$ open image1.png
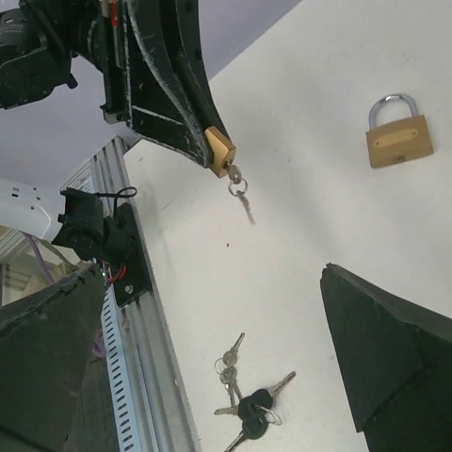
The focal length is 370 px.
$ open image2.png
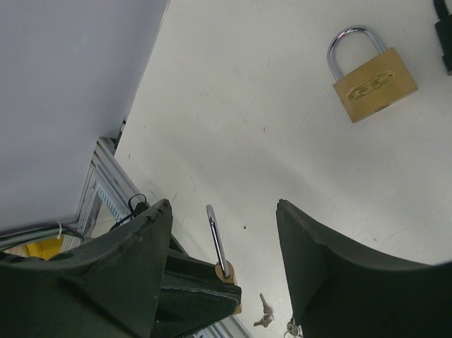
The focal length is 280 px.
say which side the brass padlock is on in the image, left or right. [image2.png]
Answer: right
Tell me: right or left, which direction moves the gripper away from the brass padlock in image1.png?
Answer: left
